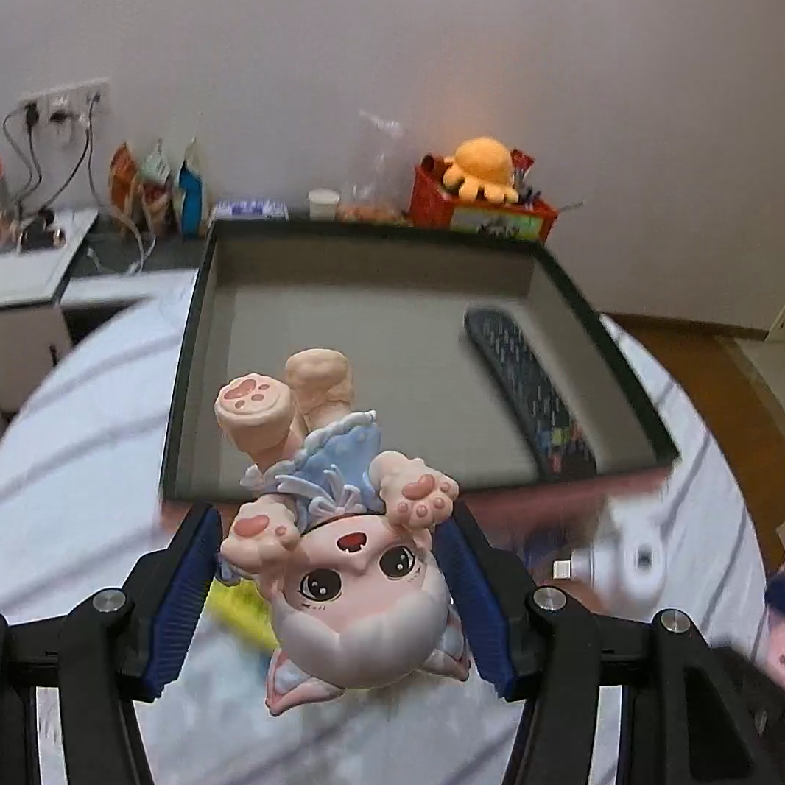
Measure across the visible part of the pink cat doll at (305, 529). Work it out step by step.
Real size: about 5.4 cm
Endpoints: (221, 546), (452, 502)
Apparent size = sqrt((452 - 221)^2 + (546 - 502)^2) = 235 px
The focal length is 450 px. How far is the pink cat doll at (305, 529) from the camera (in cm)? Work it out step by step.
Distance = focal length * real size / apparent size = 450 * 5.4 / 235 = 10.3 cm
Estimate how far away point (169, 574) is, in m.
0.08
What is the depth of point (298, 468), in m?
0.10
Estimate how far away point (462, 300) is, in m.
0.38
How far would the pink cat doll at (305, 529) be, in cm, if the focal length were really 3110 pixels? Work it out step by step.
Distance = focal length * real size / apparent size = 3110 * 5.4 / 235 = 71.5 cm
